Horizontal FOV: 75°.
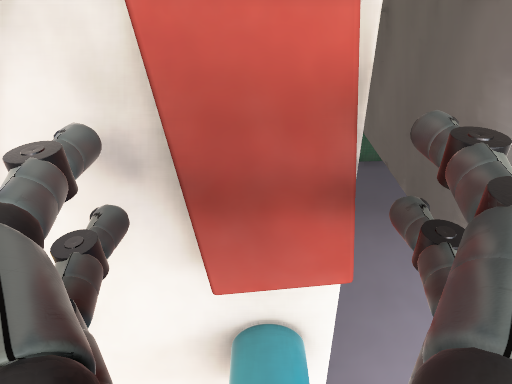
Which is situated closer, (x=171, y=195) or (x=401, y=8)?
(x=171, y=195)

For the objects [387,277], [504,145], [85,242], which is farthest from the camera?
[387,277]

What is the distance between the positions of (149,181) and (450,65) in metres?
0.20

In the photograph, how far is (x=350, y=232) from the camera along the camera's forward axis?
16.6cm

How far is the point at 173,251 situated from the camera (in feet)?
0.69

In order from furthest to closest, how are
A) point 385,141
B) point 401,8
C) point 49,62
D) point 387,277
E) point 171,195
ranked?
point 387,277, point 385,141, point 401,8, point 171,195, point 49,62

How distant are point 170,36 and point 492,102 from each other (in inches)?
6.47

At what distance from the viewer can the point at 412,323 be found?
0.56 metres

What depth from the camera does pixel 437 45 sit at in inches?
8.99

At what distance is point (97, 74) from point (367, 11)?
12.1 centimetres

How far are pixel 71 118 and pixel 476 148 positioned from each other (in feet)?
0.55

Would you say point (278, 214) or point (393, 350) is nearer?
point (278, 214)

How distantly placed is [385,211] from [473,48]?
0.67m

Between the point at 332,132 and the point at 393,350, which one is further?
the point at 393,350

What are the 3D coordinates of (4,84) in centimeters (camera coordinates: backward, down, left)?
(-15.5, -5.0, 11.6)

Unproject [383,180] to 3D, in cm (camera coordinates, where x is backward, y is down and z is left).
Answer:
(-94.6, -3.2, -35.9)

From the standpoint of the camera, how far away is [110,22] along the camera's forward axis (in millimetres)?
141

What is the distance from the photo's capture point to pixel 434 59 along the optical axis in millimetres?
233

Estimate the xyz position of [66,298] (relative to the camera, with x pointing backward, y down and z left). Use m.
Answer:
(-0.061, 0.019, 0.034)

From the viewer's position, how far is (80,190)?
18.6 centimetres

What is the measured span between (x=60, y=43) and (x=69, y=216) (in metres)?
0.10

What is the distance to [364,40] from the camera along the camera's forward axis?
5.70 inches

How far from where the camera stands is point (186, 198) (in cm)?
15.5
